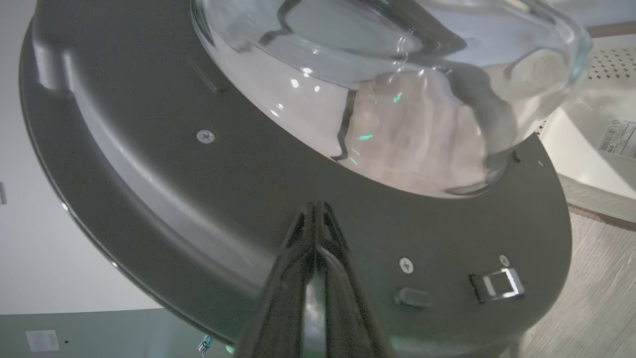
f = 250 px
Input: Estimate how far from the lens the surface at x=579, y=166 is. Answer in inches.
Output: About 16.7 inches.
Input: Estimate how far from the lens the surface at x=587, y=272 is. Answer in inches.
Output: About 15.5 inches.
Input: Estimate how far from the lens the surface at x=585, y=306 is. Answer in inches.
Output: About 15.1 inches.
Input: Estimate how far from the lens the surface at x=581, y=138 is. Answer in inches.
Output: About 17.0 inches.
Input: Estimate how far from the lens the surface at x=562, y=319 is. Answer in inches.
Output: About 16.1 inches.
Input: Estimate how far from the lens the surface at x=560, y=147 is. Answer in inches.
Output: About 18.0 inches.
